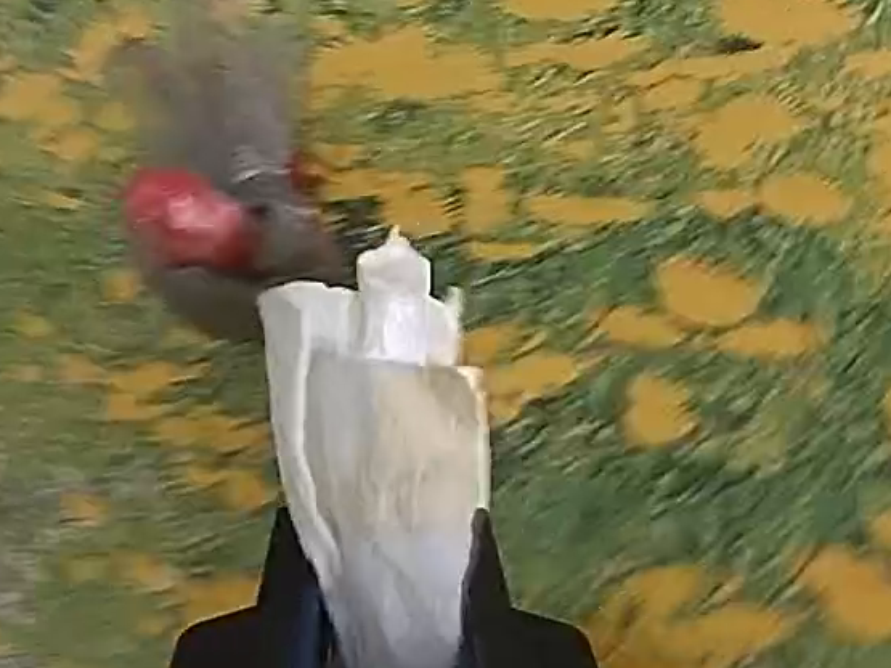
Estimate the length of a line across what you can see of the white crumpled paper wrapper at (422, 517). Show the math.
True span ≈ 2.2 cm
Endpoints: (300, 538), (489, 506)
Span in the image = √((489 − 300)² + (538 − 506)²) = 192 px
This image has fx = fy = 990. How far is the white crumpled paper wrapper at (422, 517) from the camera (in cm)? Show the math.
Distance = focal length × true span ÷ span in the image = 990 × 2.2 ÷ 192 = 11.3 cm
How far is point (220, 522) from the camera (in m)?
0.163
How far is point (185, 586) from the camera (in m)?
0.159
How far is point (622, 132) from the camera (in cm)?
17.2
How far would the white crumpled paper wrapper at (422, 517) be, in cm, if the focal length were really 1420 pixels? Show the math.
Distance = focal length × true span ÷ span in the image = 1420 × 2.2 ÷ 192 = 16.3 cm
